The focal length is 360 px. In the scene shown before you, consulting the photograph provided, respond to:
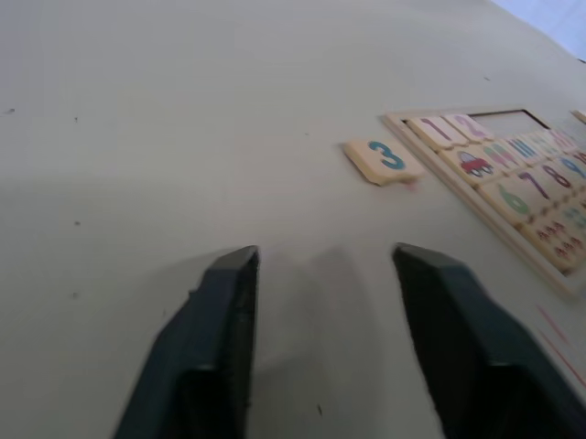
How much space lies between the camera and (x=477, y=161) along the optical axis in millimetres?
206

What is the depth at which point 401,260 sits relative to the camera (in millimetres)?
95

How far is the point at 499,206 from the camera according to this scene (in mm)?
180

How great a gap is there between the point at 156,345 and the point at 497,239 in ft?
0.528

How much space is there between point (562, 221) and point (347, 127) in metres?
0.130

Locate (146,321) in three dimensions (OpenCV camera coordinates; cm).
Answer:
(-3.6, 2.5, 8.8)

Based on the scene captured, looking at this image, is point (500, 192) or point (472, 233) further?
point (500, 192)

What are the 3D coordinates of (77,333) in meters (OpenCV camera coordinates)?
(-0.049, 0.026, 0.081)

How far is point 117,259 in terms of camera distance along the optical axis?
9.6 cm

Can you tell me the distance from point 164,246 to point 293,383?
0.051m

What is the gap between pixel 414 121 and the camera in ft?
0.689

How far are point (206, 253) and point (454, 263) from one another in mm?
67

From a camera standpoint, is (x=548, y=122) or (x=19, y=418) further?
(x=548, y=122)

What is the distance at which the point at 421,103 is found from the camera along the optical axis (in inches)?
9.46

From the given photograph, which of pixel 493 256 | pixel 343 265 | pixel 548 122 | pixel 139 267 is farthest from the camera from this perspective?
pixel 548 122

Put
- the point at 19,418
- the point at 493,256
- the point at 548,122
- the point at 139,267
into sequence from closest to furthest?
the point at 19,418, the point at 139,267, the point at 493,256, the point at 548,122

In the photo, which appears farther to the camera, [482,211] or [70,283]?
[482,211]

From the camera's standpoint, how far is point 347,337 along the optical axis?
0.343 feet

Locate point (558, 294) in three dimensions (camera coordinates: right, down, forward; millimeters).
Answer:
(117, 33, 156)

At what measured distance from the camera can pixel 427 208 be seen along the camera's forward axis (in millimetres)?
163

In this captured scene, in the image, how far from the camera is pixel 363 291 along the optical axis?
0.387 feet

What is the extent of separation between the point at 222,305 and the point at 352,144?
0.411ft

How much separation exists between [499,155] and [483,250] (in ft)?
0.308
